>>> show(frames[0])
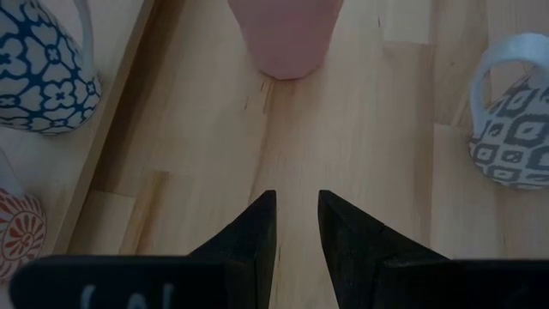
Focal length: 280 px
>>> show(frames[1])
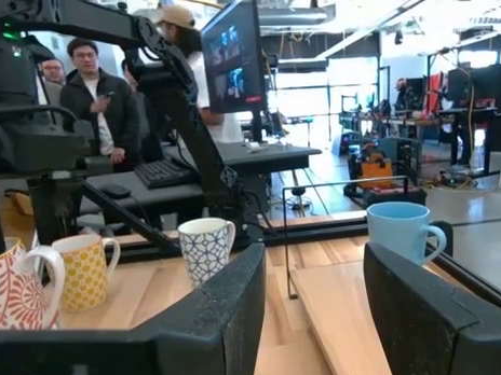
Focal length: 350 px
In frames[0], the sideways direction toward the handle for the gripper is right.
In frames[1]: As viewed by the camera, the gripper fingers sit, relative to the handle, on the right.
